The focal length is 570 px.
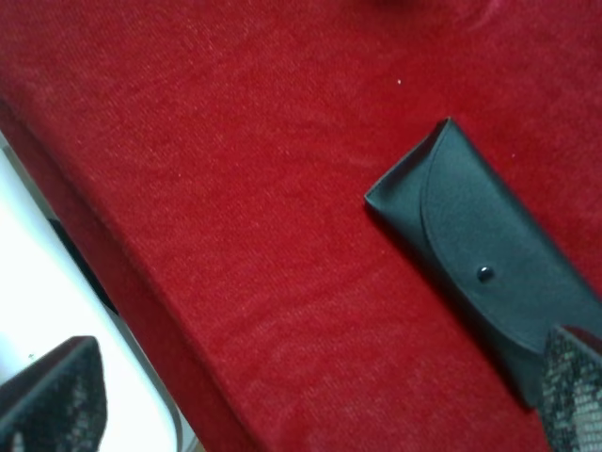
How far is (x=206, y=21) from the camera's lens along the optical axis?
0.38 metres

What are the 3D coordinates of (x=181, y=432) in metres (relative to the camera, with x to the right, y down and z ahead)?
(-0.081, 0.137, 0.384)

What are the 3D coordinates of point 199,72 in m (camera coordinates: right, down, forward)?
(-0.068, -0.100, 0.377)

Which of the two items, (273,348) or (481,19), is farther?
(481,19)

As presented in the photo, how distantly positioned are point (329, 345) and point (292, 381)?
0.03m

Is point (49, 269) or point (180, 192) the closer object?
point (180, 192)

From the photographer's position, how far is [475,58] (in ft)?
1.28

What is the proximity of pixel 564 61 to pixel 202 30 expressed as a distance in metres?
0.24

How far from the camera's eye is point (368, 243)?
366 mm

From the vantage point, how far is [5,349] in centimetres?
37.8

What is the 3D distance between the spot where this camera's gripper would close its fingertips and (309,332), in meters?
0.24

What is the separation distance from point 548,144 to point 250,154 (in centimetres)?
19.7

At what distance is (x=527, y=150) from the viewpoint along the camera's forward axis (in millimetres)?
382

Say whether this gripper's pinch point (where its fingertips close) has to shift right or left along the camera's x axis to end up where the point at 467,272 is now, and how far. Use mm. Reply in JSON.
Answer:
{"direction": "right", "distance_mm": 92}

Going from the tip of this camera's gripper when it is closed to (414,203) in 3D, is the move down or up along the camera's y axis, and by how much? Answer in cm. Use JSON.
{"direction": "up", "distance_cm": 4.3}

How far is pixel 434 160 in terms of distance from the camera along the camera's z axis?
0.34m

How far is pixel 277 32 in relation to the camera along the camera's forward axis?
1.260 ft

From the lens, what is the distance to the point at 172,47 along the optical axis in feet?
1.24

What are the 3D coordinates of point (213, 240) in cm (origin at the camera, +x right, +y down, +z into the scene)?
(-5.6, 0.9, 36.1)

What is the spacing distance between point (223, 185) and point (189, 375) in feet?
0.40

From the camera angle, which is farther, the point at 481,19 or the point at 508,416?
the point at 481,19

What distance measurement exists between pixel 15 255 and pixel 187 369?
0.470 ft

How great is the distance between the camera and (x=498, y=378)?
1.169 feet

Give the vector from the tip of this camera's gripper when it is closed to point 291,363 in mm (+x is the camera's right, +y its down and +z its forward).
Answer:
(-10, 54, 231)
